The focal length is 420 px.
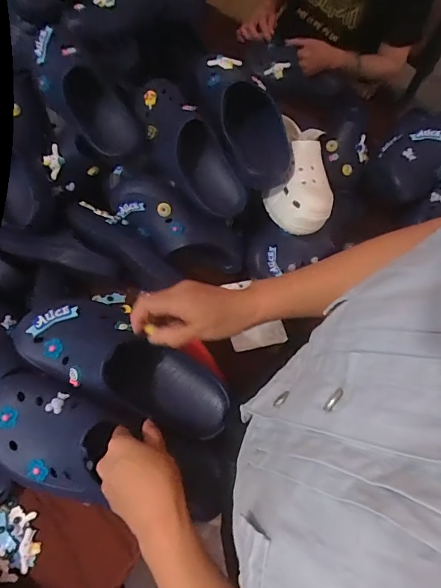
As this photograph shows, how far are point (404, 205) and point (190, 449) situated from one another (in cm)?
71.8

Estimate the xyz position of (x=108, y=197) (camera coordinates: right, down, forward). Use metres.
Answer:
(-0.237, -0.202, 0.874)

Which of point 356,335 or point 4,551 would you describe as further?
point 4,551

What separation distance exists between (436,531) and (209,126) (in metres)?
0.659

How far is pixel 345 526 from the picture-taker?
0.599 ft

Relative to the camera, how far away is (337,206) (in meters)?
0.937

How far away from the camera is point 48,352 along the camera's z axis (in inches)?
19.60

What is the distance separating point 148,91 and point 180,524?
69.1cm

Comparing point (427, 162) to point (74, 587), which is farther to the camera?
point (427, 162)

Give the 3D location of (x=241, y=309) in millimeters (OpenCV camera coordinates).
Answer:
(23, 17, 450)

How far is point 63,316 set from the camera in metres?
0.526

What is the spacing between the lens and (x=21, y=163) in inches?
30.39

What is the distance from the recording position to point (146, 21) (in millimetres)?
818

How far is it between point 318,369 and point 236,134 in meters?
0.521

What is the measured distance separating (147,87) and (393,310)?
691mm

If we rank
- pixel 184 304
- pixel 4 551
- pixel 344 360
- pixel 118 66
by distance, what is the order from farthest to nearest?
pixel 118 66
pixel 4 551
pixel 184 304
pixel 344 360

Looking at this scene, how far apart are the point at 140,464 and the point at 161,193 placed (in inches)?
19.98

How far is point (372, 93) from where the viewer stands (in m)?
1.200

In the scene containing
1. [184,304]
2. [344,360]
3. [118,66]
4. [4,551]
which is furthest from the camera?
[118,66]

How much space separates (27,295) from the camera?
2.526ft

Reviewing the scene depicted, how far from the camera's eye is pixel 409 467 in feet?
0.590

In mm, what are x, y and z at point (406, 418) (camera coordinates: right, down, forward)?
(85, 57, 190)

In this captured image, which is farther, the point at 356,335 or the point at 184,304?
the point at 184,304
